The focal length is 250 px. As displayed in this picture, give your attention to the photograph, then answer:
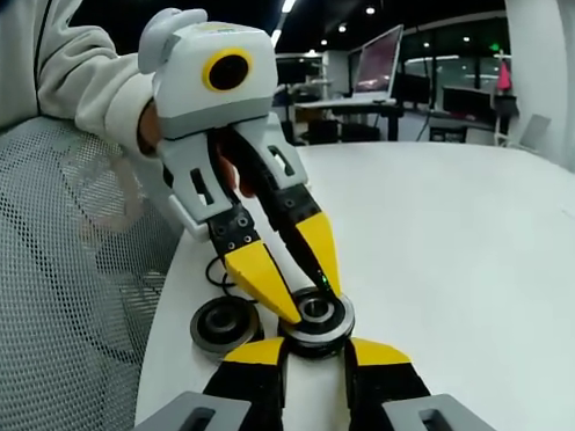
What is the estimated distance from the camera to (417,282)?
159 mm

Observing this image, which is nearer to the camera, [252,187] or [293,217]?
[293,217]

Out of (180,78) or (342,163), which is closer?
(180,78)

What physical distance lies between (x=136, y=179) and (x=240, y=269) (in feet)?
0.70

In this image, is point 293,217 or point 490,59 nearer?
point 293,217

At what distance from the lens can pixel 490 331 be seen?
10.3cm

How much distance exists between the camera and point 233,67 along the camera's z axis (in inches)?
4.42

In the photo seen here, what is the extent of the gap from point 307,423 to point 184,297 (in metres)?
0.12

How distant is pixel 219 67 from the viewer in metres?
0.11

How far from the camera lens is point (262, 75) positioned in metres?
0.12

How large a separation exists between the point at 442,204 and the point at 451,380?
9.18 inches

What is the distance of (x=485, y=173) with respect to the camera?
0.37m

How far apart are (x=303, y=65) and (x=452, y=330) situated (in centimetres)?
391.2

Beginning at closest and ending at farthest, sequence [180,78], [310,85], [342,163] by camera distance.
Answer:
[180,78] < [342,163] < [310,85]

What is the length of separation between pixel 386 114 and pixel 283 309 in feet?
2.42

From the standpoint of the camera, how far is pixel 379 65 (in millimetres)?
610

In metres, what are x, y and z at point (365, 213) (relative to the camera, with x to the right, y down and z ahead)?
(0.085, -0.002, 0.259)

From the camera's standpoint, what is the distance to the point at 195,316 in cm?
12.7

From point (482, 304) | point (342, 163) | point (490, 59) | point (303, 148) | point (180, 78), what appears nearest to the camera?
point (180, 78)

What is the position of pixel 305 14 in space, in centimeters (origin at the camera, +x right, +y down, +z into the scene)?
(17.4, -339.8, 310.4)

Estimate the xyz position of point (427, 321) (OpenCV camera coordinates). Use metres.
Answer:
(0.087, 0.068, 0.126)

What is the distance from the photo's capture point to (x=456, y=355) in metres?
0.10

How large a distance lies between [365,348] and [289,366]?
0.161 feet
